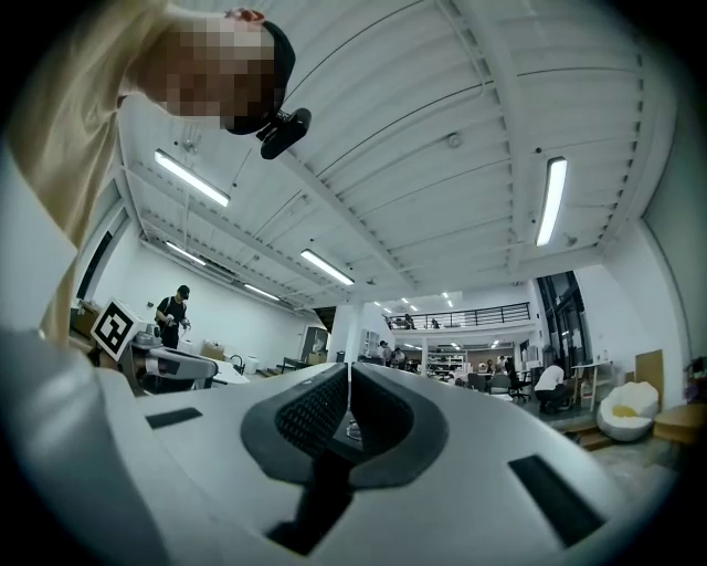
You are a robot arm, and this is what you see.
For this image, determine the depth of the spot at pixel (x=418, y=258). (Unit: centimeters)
284.9 centimeters
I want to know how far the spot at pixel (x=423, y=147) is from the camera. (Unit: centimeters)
126.2 centimeters
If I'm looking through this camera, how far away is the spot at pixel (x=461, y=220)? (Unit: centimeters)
193.9 centimeters
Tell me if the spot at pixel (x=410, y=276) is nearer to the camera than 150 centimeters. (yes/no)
no
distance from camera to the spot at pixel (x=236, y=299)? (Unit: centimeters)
477.4 centimeters
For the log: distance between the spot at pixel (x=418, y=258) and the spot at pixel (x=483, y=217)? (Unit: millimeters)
1264 millimeters
